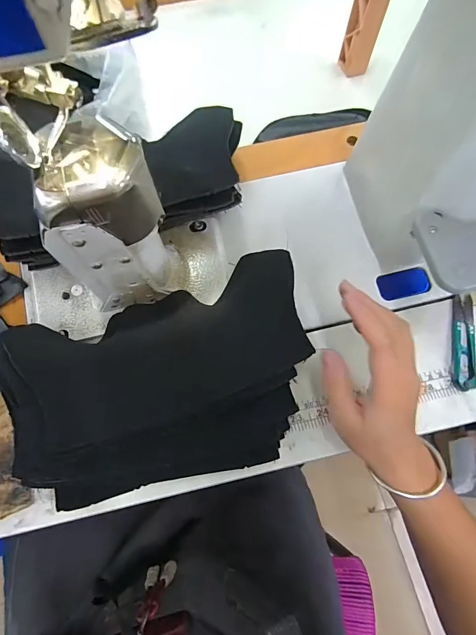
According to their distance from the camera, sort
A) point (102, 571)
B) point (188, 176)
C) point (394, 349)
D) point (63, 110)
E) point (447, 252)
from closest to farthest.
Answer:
point (63, 110)
point (394, 349)
point (447, 252)
point (188, 176)
point (102, 571)

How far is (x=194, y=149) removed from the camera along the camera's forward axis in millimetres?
328

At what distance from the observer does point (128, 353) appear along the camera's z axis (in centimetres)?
26.4

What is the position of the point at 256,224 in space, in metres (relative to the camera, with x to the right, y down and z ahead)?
(0.019, -0.098, 0.365)

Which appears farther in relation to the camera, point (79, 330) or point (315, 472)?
point (315, 472)

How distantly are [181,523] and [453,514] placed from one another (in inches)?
13.64

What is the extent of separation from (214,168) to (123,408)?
0.225 metres

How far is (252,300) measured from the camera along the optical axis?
11.55 inches

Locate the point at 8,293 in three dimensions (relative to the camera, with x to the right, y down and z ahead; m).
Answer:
(-0.237, -0.024, 0.339)

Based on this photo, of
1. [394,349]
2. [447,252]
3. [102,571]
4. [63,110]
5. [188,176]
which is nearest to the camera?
[63,110]

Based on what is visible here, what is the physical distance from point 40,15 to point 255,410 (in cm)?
25.0

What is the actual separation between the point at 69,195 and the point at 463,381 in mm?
347

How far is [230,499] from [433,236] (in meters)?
0.428

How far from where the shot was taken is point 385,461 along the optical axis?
0.259 metres

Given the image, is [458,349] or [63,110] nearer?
[63,110]

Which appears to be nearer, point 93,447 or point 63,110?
point 63,110

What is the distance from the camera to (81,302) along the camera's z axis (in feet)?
1.084

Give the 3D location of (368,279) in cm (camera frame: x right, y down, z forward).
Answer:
(13.5, -3.9, 36.0)

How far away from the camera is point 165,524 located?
45.5 cm

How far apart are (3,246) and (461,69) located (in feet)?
1.230

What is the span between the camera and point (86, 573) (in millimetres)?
379

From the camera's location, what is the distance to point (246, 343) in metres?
0.284

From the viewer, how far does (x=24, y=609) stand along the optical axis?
14.00 inches
